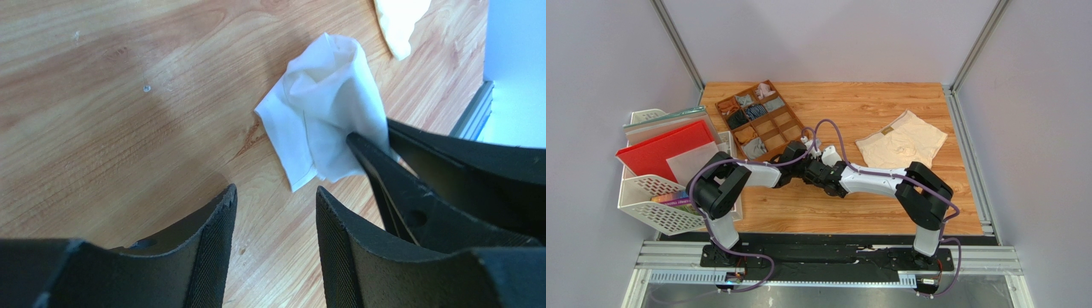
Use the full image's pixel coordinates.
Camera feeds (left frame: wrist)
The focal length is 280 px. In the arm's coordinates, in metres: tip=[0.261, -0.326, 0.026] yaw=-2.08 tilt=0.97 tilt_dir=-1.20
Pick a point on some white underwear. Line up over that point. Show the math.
White underwear: pixel (320, 109)
Spot straight below the gripper: (253, 183)
Offset right in the picture ≈ 0.032 m
Offset up in the picture ≈ 0.043 m
Picture right, in the arm's axes = (cos(yaw), sin(yaw)) = (cos(-2.08), sin(-2.08)) = (-0.487, -0.873)
Picture up, in the arm's axes = (-sin(yaw), cos(yaw)) = (0.873, -0.487)
Move = offset right × picture right + offset up × picture up = 0.032 × (-0.487, -0.873) + 0.043 × (0.873, -0.487) = (0.022, -0.049) m
Goal = tip + move = (0.261, -0.326) + (0.022, -0.049) = (0.283, -0.375) m
Distance to move = √(0.022² + (-0.049)²) = 0.054 m
Lined up before the move (within 0.02 m)? 0.054 ≥ 0.02, so no
